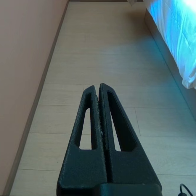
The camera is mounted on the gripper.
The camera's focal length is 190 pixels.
Input: Guess how far the spot at pixel (145, 138) is from the lens.
(A) 200.5 cm
(B) 97.3 cm
Output: (B) 97.3 cm
Input: What's nearer the camera in this picture, the spot at pixel (66, 128) or the spot at pixel (168, 61)?
(A) the spot at pixel (168, 61)
(B) the spot at pixel (66, 128)
Output: (B) the spot at pixel (66, 128)
Input: What is the depth value of the floor at (98, 50)?
(A) 158.4 cm
(B) 265.1 cm
Output: (A) 158.4 cm
Input: Could you check which is nearer to the camera, the spot at pixel (24, 111) or the spot at pixel (7, 157)?
(A) the spot at pixel (24, 111)
(B) the spot at pixel (7, 157)
Output: (B) the spot at pixel (7, 157)
Input: Tell me which of the spot at pixel (108, 30) and the spot at pixel (55, 89) is more distant from the lens.
(A) the spot at pixel (108, 30)
(B) the spot at pixel (55, 89)
Output: (A) the spot at pixel (108, 30)
